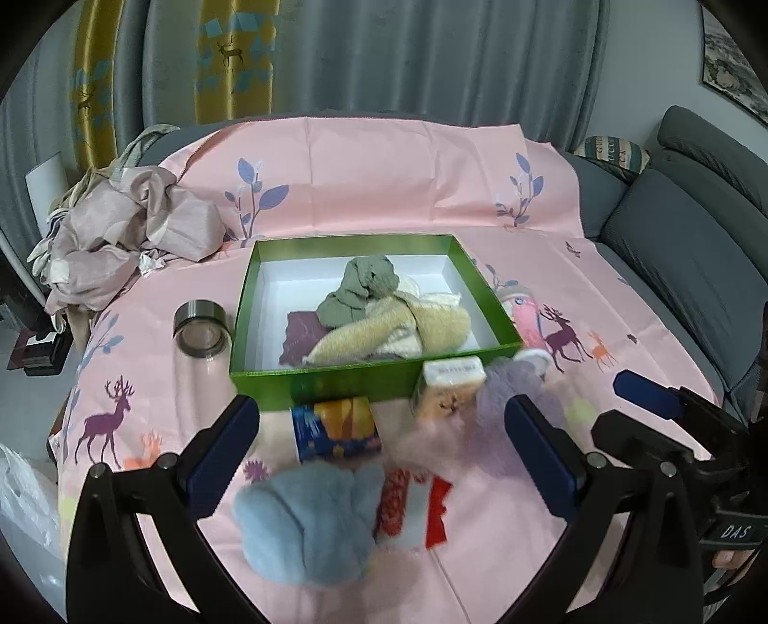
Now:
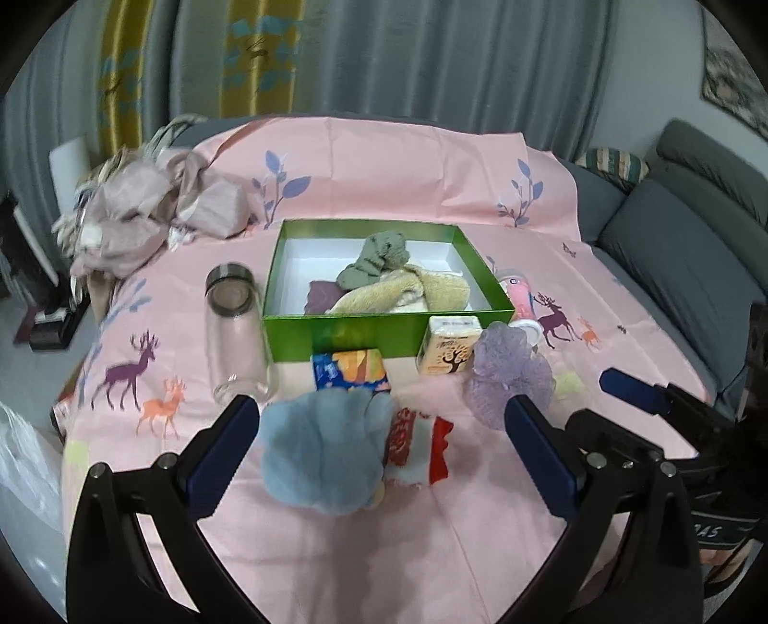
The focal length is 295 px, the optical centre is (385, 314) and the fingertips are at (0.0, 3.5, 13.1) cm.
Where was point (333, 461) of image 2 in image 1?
[320, 541]
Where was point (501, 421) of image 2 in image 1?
[505, 471]
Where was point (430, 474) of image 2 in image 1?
[427, 540]
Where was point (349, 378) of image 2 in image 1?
[334, 435]
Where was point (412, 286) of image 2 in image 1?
[403, 323]
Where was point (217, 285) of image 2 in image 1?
[185, 327]
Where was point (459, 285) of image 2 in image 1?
[458, 317]
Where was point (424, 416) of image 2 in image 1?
[419, 481]
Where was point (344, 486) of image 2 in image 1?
[333, 564]
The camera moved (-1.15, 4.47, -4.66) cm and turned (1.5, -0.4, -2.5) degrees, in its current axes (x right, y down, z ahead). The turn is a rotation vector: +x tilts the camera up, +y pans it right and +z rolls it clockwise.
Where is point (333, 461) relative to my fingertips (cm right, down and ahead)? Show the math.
Match in image 1: (320, 541)
Lens distortion: too large to triangulate
Depth ≈ 17.5 cm
Right of the camera ≈ -3.4 cm
Down from the camera ≈ 9.7 cm
Offset = (right, down, depth) − fingertips = (-3.4, 9.7, 17.5) − (0.0, 3.5, 13.1) = (-3.4, 6.2, 4.4) cm
Would the fingertips close on that exact spot? no
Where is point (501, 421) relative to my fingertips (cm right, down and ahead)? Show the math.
Match in image 1: (505, 471)
Lens distortion: too large to triangulate
Depth ≈ 26.6 cm
Right of the camera ≈ 11.7 cm
Down from the camera ≈ 10.8 cm
Offset = (right, down, depth) − fingertips = (11.7, 10.8, 26.6) − (0.0, 3.5, 13.1) = (11.7, 7.3, 13.5) cm
Would the fingertips close on that exact spot? no
